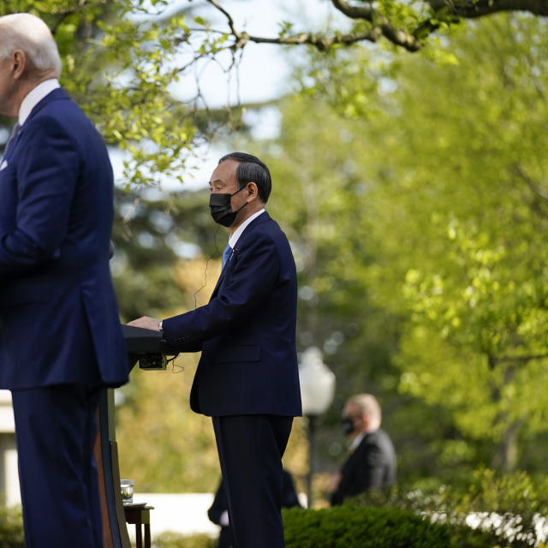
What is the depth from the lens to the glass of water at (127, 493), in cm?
1147.7
